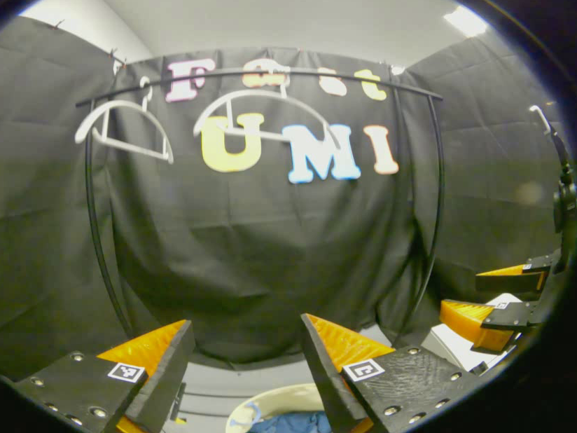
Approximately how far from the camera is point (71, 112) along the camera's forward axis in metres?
0.558

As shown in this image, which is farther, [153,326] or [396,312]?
[396,312]

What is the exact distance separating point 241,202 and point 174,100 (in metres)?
0.738

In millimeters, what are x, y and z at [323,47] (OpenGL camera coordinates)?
(622, 2369, -2050)

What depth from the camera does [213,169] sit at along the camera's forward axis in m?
0.955

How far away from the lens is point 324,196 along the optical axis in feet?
3.328

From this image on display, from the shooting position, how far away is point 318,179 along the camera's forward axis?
1.014 metres

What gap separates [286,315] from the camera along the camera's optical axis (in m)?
1.062

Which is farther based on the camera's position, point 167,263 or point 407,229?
point 407,229

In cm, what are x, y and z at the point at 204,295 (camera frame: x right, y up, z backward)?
(-36.9, -41.9, -91.7)

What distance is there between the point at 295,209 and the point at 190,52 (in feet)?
4.111

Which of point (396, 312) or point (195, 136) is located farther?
point (396, 312)

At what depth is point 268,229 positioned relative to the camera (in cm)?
95.9

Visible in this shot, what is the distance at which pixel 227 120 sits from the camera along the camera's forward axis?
97.9 centimetres

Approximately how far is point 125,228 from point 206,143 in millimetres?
614

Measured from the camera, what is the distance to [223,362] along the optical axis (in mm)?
1036

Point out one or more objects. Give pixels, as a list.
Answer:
- blue clothing (289, 429)
- black clothes rack (99, 246)

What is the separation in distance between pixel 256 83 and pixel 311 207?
815mm
